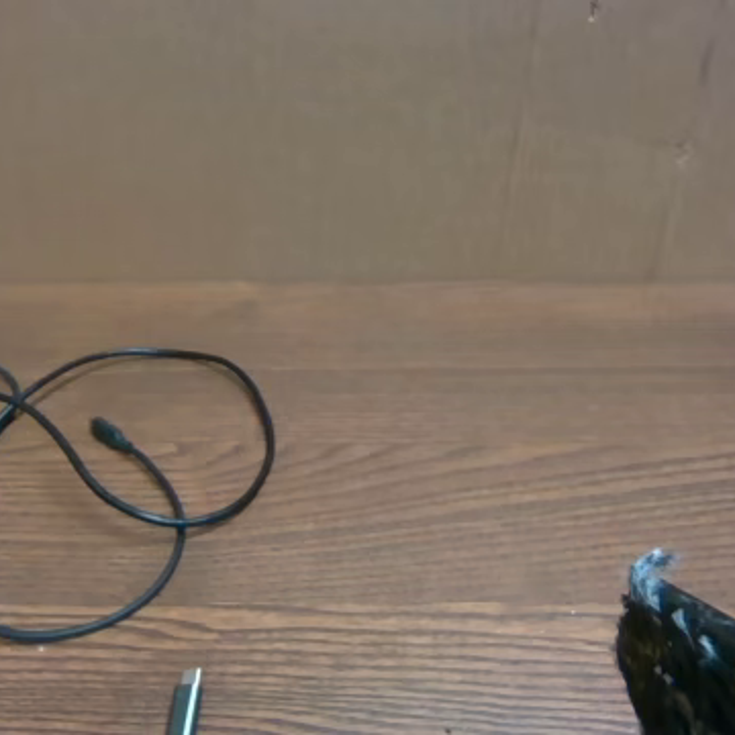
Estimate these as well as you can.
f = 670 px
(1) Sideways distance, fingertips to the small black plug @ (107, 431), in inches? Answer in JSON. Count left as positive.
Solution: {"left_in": 4.8}
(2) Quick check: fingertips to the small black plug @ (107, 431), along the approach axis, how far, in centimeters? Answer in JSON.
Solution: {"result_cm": 27.4}
